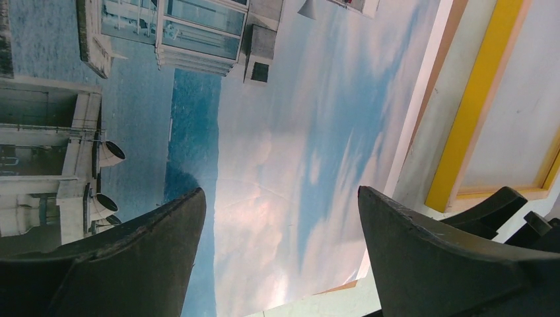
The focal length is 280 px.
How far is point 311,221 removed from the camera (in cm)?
20.7

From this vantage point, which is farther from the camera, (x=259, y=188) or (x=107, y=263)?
(x=259, y=188)

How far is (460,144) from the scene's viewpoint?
0.271 metres

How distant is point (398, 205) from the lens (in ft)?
0.375

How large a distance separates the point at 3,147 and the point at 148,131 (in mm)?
50

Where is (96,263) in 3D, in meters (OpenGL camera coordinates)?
(-0.045, -0.025, -0.069)

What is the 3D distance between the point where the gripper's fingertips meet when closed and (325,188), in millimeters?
64

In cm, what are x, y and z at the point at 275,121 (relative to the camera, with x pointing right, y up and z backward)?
(-0.3, 2.2, -16.4)

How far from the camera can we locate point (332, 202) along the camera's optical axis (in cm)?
21.3

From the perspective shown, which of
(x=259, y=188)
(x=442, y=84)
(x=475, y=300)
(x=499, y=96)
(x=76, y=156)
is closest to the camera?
(x=475, y=300)

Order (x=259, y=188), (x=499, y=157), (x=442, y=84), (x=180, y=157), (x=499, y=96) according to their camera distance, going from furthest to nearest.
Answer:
(x=499, y=157) > (x=499, y=96) > (x=442, y=84) > (x=259, y=188) > (x=180, y=157)

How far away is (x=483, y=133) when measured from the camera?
0.313 metres

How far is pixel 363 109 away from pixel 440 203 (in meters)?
0.158

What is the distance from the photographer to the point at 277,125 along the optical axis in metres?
0.166

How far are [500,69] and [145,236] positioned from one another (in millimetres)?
309

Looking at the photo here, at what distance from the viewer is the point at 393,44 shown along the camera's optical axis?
194mm

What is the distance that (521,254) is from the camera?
0.208 ft

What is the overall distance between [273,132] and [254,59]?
0.042 meters

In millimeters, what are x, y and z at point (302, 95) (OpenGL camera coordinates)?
(13, 38, -168)

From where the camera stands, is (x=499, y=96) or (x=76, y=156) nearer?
(x=76, y=156)

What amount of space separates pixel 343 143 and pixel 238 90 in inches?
3.43

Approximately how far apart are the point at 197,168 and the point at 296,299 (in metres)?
0.146

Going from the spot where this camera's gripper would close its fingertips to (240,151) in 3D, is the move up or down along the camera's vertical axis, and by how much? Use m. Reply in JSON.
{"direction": "up", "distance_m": 0.022}

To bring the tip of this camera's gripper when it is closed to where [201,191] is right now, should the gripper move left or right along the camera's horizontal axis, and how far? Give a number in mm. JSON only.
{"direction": "left", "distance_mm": 42}

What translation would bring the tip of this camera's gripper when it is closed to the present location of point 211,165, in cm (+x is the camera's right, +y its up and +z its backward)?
(-3.6, 1.5, -0.3)

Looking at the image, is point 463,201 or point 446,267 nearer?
point 446,267

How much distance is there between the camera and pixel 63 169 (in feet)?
0.386
